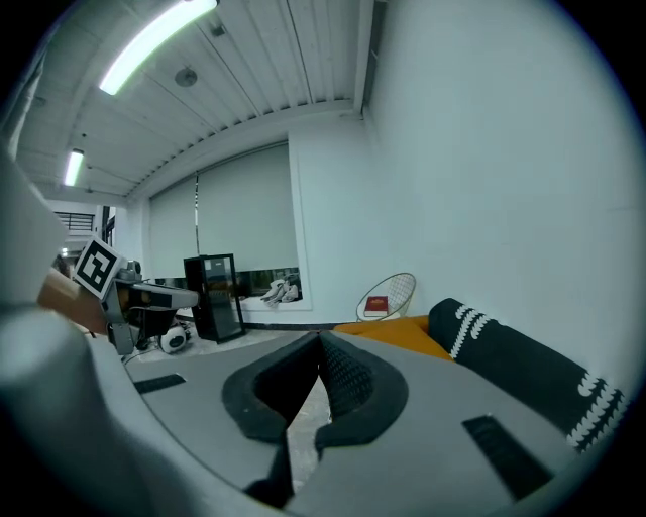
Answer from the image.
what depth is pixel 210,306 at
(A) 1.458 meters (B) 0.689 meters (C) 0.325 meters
A

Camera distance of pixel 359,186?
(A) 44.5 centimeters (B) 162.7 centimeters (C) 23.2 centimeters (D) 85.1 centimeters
B

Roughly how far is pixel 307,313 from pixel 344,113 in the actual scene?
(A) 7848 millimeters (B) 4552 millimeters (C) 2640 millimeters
C

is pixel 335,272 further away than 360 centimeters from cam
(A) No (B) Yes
A

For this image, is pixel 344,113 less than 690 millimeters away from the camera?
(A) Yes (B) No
B

